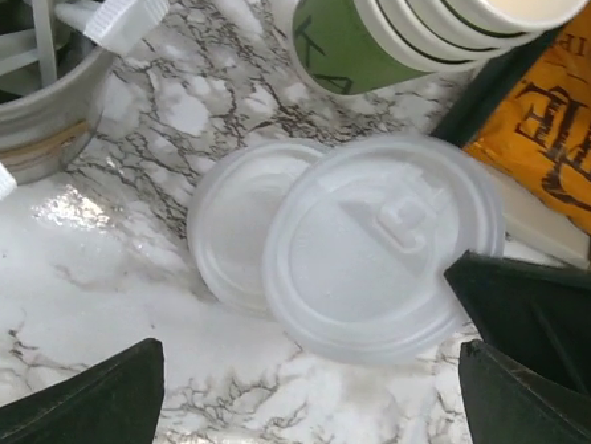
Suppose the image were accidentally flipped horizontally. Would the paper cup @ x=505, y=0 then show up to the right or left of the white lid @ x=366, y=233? left
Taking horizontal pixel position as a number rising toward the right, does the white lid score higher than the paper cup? no
